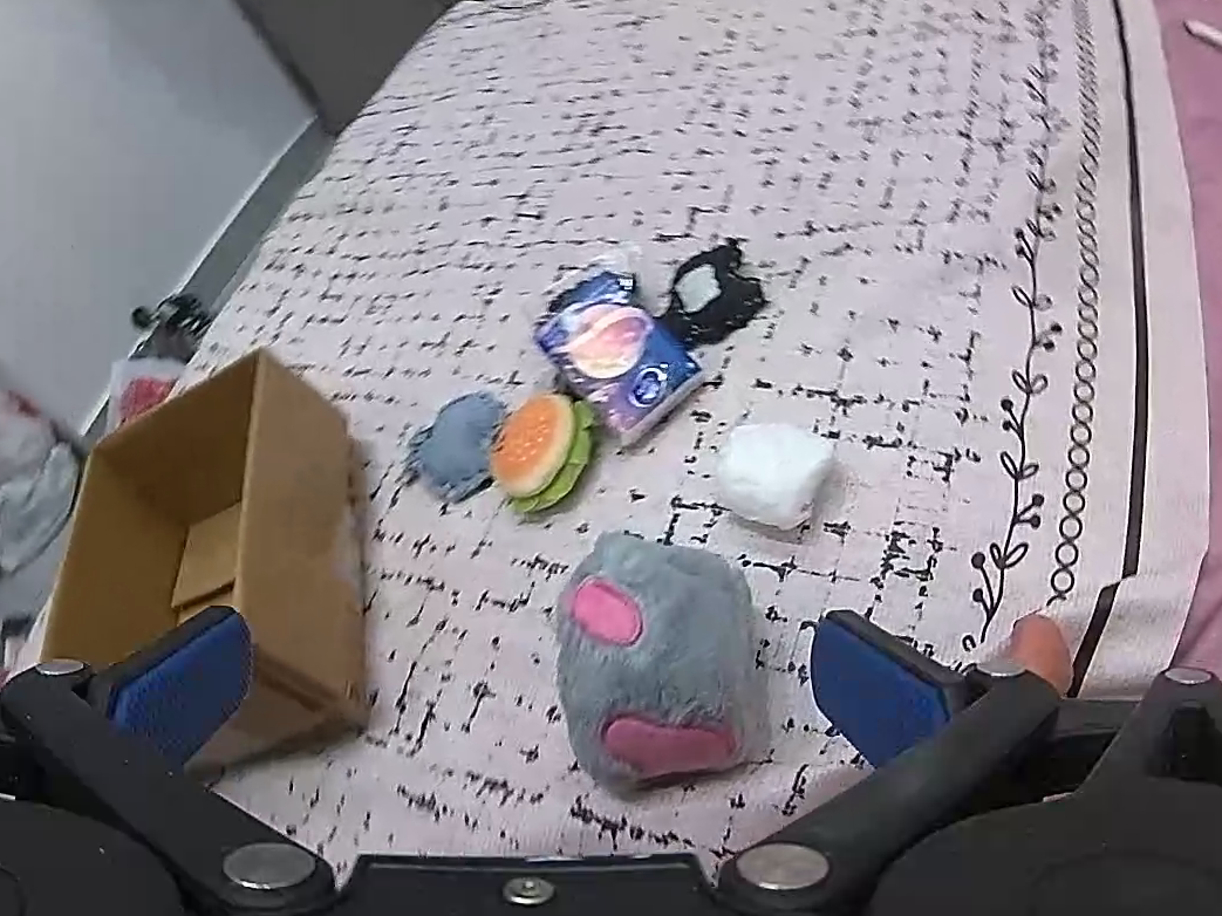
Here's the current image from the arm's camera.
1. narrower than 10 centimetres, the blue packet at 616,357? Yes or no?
yes
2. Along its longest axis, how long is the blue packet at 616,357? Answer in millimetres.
about 78 millimetres
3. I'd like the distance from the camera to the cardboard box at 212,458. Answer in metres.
about 0.519 metres
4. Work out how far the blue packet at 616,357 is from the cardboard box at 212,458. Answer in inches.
about 10.5 inches
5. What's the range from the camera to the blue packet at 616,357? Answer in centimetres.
about 41.1 centimetres
